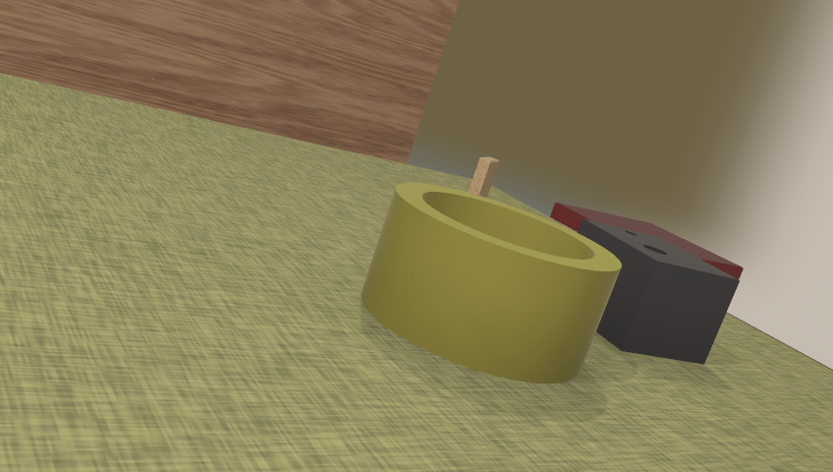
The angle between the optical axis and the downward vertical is 77 deg.
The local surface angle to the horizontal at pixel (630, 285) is 90 deg.
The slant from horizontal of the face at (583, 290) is 90 deg.
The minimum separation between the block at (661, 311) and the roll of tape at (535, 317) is 4 cm.
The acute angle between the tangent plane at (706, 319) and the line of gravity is 0 deg.
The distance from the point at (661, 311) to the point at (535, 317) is 12 cm.
